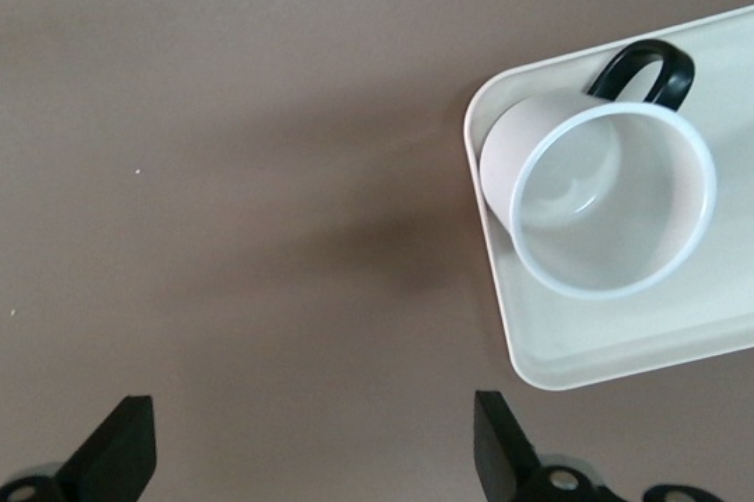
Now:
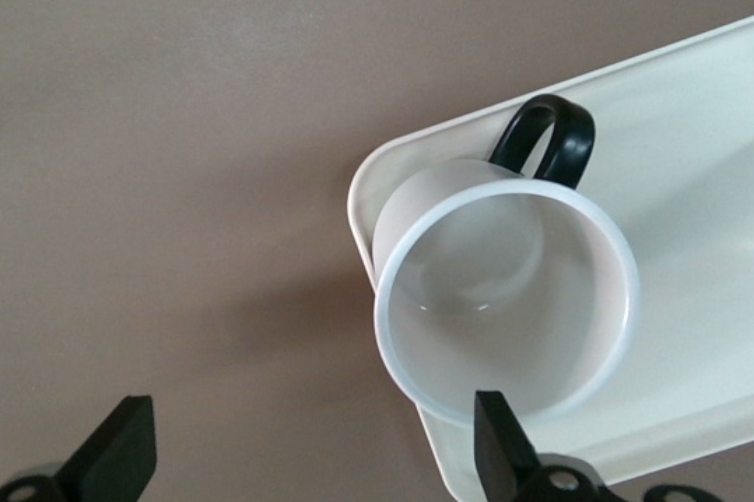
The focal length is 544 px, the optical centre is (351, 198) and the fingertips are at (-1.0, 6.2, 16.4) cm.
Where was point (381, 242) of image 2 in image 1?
[498, 152]
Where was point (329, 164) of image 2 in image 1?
[450, 86]
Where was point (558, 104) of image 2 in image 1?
[665, 46]
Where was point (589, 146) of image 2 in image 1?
[689, 82]
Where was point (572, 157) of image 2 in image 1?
[675, 90]
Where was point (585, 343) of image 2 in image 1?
[662, 240]
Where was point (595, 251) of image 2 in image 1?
[682, 167]
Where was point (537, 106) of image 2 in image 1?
[641, 48]
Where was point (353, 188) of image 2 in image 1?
[471, 107]
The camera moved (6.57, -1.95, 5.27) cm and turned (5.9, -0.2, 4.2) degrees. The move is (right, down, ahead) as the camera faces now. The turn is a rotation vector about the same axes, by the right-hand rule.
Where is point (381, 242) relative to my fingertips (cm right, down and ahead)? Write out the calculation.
Match in image 1: (498, 152)
Lens distortion: small
With the camera's turn undone = (498, 152) rotated by (-5.9, 0.2, -4.2) degrees = (498, 197)
Shift in x = 498 − 381 = 117 px
Pixels from centre = 498 − 351 = 147 px
Depth = (focal length × move right − pixels from centre × move ahead) ÷ shift = (544 × 6.57 − 147 × 5.27) ÷ 117 = (3574.08 − 774.69) ÷ 117 = 2799.39 ÷ 117 = 23.9 cm
Right of the camera = (x − centre x) × depth ÷ focal length = (381 − 351) × 23.9 ÷ 544 = 1.3 cm
Down from the camera = (y − centre y) × depth ÷ focal length = (242 − 198) × 23.9 ÷ 544 = 1.9 cm
From the fingertips = (right, down, depth) − fingertips = (1.3, 1.9, 23.9) − (-1.0, 6.2, 16.4) = (2.3, -4.3, 7.5) cm
If I closed now, would that point be between the fingertips? no
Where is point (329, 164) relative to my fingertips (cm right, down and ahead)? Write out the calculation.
Match in image 1: (450, 86)
Lens distortion: small
With the camera's turn undone = (450, 86) rotated by (-5.9, 0.2, -4.2) degrees = (444, 136)
Shift in x = 444 − 329 = 115 px
Pixels from centre = 444 − 351 = 93 px
Depth = (focal length × move right − pixels from centre × move ahead) ÷ shift = (544 × 6.57 − 93 × 5.27) ÷ 115 = (3574.08 − 490.11) ÷ 115 = 3083.97 ÷ 115 = 26.8 cm
Right of the camera = (x − centre x) × depth ÷ focal length = (329 − 351) × 26.8 ÷ 544 = -1.1 cm
Down from the camera = (y − centre y) × depth ÷ focal length = (164 − 198) × 26.8 ÷ 544 = -1.7 cm
From the fingertips = (right, down, depth) − fingertips = (-1.1, -1.7, 26.8) − (-1.0, 6.2, 16.4) = (-0.1, -7.9, 10.4) cm
If I closed now, would that point be between the fingertips? no
